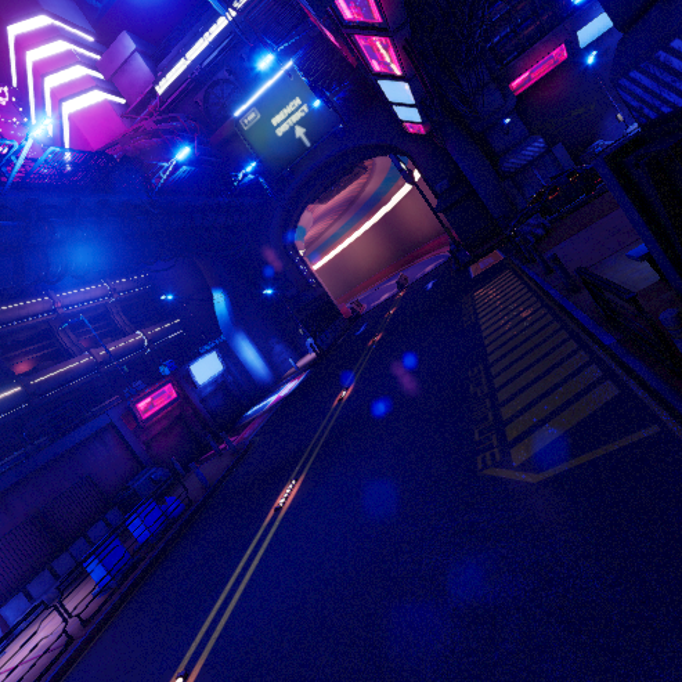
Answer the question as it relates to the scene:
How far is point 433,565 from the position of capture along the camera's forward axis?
5875 millimetres

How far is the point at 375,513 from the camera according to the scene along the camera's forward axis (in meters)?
7.87

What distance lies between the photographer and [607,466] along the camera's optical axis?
5.49 meters

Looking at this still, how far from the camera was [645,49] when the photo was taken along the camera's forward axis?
17.2ft

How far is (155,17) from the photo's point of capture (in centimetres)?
4081

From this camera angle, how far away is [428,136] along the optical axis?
30.4m

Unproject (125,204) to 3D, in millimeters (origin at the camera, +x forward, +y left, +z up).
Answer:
(19846, 10020, 6397)

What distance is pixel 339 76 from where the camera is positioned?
75.3 feet

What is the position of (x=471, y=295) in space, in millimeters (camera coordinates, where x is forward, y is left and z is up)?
(18796, -5483, 1999)

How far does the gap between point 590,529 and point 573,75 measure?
33025mm

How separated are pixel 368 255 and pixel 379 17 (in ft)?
189

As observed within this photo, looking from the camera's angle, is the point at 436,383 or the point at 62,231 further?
the point at 62,231

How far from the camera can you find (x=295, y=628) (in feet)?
21.3

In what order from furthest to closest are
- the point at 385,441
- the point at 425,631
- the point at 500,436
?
the point at 385,441 → the point at 500,436 → the point at 425,631

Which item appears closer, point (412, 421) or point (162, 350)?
point (412, 421)

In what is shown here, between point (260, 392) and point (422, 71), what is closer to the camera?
point (422, 71)

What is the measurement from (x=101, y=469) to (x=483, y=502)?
18982 millimetres

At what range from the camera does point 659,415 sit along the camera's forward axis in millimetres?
5713

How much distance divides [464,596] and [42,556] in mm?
17001

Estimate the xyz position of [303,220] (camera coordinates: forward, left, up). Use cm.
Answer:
(4308, 374, 1207)

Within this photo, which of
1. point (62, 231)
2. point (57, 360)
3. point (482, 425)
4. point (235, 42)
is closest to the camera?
point (482, 425)

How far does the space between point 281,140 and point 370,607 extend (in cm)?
3258

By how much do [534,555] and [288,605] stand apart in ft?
13.0
